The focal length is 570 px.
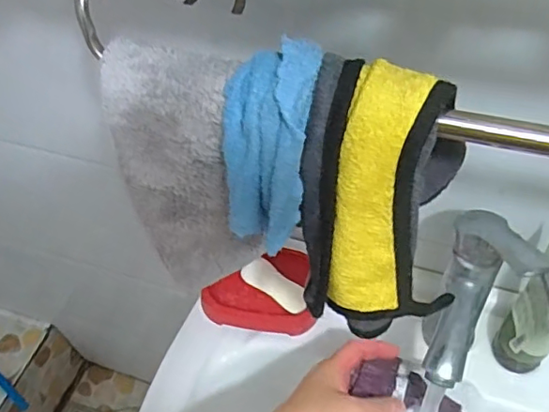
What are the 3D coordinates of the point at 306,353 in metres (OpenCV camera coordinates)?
(0.035, 0.160, 0.613)

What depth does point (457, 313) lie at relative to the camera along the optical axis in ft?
1.556

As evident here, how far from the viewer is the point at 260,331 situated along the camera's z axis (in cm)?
62.2

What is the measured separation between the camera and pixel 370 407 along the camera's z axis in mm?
460

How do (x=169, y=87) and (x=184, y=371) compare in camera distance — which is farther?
(x=184, y=371)

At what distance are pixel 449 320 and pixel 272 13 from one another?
0.288 m

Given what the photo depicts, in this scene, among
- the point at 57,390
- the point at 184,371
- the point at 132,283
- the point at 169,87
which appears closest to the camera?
the point at 169,87

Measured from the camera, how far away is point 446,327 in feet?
1.528

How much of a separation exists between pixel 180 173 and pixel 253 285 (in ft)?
1.011

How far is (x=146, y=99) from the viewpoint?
12.64 inches

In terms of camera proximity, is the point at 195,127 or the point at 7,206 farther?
the point at 7,206

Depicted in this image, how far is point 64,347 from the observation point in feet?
4.687

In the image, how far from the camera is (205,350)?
611mm

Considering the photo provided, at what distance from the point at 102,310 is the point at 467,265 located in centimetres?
126.7

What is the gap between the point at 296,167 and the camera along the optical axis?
30.2cm

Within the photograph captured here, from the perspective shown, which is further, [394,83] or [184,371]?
[184,371]

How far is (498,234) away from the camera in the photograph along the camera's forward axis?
1.459 feet

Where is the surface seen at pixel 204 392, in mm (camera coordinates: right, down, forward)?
(-73, 194, 588)

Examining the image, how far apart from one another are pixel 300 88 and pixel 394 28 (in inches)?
6.36

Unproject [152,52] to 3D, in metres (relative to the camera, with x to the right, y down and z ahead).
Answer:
(-0.069, -0.087, 0.319)

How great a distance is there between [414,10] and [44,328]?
124.9 cm

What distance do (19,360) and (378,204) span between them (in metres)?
1.272

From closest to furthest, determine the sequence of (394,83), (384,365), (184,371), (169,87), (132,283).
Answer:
1. (394,83)
2. (169,87)
3. (384,365)
4. (184,371)
5. (132,283)
